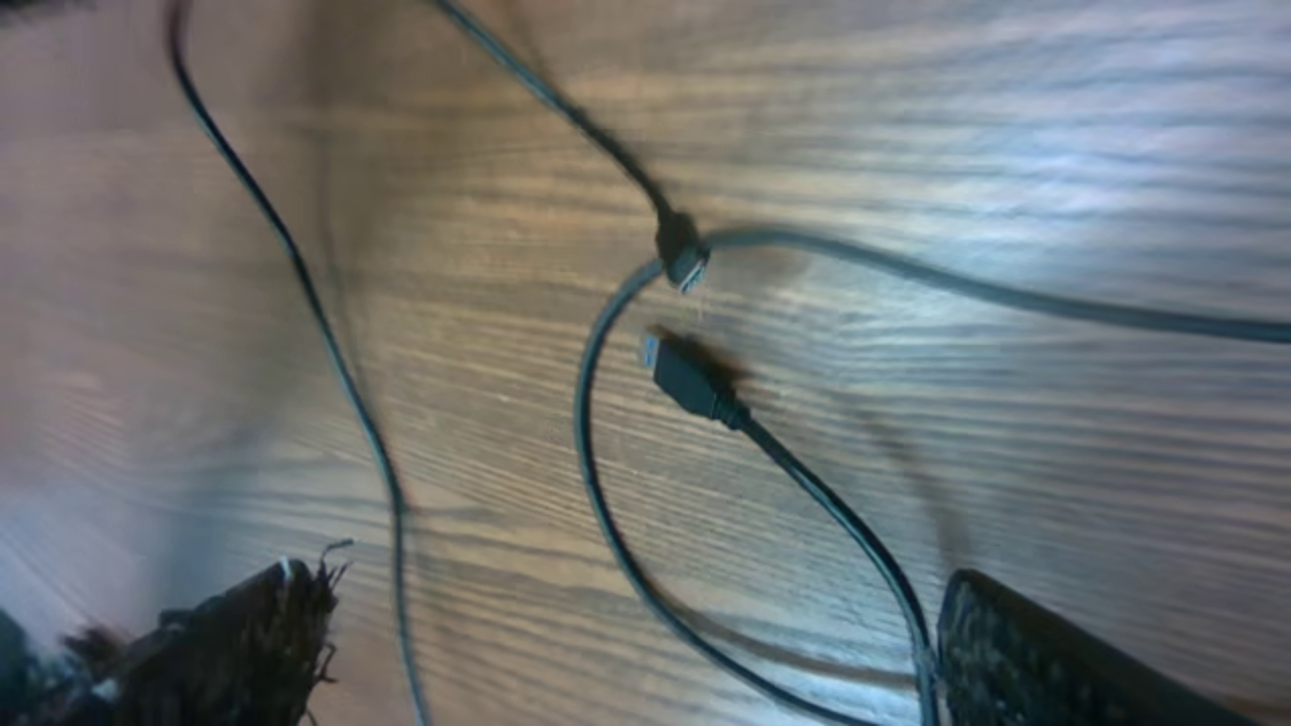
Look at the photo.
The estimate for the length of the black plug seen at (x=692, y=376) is four centimetres.
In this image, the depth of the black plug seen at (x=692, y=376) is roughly twenty centimetres.
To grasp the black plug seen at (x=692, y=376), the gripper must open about two centimetres.
